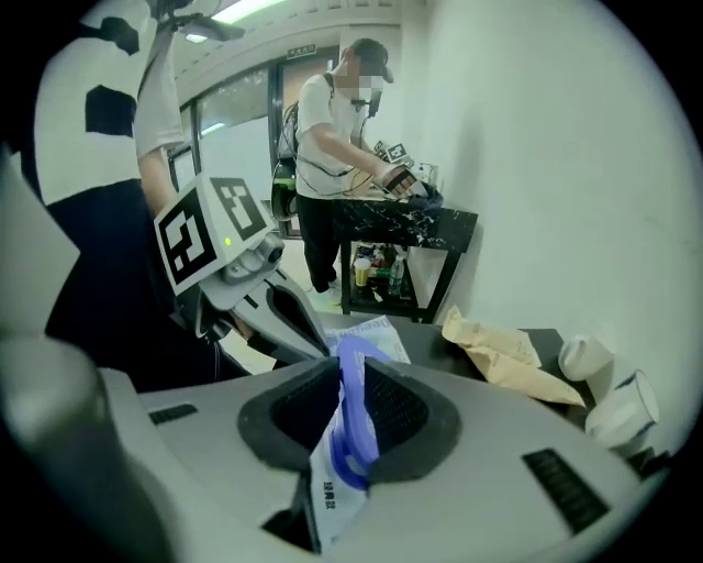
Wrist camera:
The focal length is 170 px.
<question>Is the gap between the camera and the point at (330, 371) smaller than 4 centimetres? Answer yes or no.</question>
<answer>No</answer>
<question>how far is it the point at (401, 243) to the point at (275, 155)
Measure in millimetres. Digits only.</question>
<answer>2007</answer>
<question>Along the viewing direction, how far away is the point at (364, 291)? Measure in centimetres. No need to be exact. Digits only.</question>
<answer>89</answer>
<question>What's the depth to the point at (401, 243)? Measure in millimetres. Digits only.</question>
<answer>564</answer>
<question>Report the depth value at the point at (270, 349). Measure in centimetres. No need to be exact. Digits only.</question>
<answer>13</answer>
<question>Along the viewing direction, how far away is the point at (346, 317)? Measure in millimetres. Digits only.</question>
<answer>227</answer>
